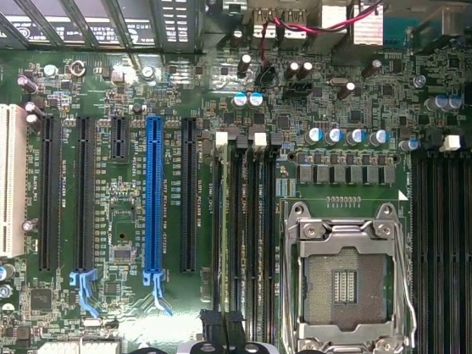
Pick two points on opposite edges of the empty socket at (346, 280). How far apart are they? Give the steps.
Real size ≈ 6.9 cm
Edge pixels: (297, 280), (407, 282)
Size in pixels = √((407 - 297)² + (282 - 280)²) = 110 px
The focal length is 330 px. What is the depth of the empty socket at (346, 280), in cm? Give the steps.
Distance from the camera = focal length · real size / size in pixels = 330 · 6.9 / 110 = 20.7 cm
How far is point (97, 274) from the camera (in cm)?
19.8
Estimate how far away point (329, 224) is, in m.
0.201
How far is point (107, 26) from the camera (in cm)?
17.7
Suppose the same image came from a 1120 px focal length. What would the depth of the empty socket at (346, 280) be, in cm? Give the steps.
Distance from the camera = focal length · real size / size in pixels = 1120 · 6.9 / 110 = 70.3 cm
